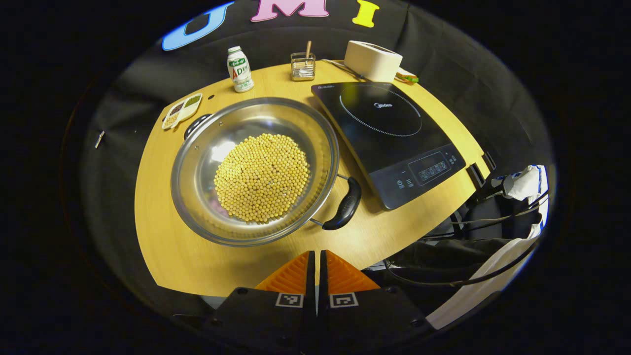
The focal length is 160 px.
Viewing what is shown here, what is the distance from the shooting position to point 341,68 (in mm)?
501

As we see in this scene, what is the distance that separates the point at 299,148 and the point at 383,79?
45.1 centimetres

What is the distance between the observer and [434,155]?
248 millimetres

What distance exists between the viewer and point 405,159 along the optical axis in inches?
9.48

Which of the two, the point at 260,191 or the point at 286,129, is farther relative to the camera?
the point at 286,129

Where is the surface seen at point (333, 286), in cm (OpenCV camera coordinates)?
(1.1, 7.4, 7.6)

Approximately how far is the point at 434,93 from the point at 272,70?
1.001 metres

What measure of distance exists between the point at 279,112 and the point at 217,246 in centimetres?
29.6

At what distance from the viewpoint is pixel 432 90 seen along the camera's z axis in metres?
0.665

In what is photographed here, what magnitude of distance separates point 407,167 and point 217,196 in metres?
0.330

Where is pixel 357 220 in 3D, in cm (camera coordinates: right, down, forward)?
(6.8, 7.4, 24.3)

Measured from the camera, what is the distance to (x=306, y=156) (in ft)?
0.878

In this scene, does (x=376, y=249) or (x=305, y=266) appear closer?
(x=305, y=266)

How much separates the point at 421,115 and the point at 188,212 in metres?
0.523

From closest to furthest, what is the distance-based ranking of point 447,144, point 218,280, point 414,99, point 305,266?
1. point 305,266
2. point 218,280
3. point 447,144
4. point 414,99

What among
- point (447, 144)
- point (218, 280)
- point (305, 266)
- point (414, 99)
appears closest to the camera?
point (305, 266)

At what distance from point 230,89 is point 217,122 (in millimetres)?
337

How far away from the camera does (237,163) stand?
26.0 centimetres

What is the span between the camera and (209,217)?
200 mm

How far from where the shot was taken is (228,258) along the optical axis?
207 millimetres

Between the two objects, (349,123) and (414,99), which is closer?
(349,123)

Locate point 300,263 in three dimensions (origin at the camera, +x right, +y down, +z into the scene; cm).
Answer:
(-1.2, 7.3, 10.7)

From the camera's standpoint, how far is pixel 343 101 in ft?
0.984
